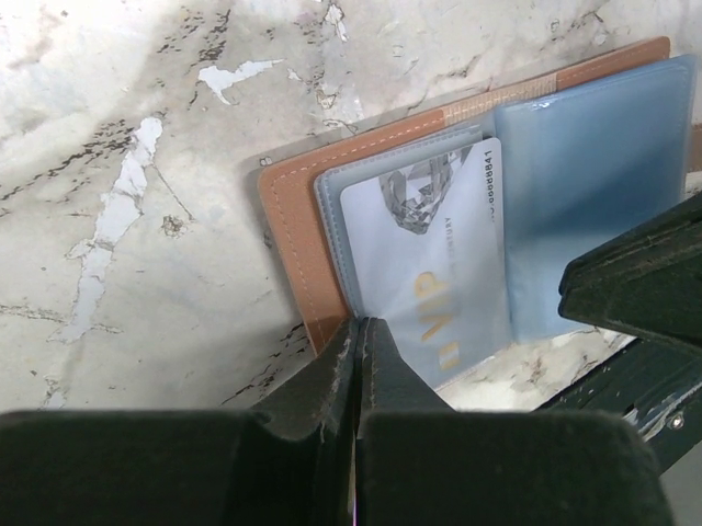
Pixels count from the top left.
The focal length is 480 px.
the point at (14, 392) depth (from camera): 124 mm
the point at (683, 232) camera range: 116 mm
depth separation the point at (99, 384) to the point at (486, 403): 72 mm
Euclidean distance the point at (99, 384) to the point at (419, 138): 112 mm
range to the point at (294, 363): 155 mm
measured depth of the point at (419, 138): 140 mm
depth reading for the point at (601, 385): 237 mm
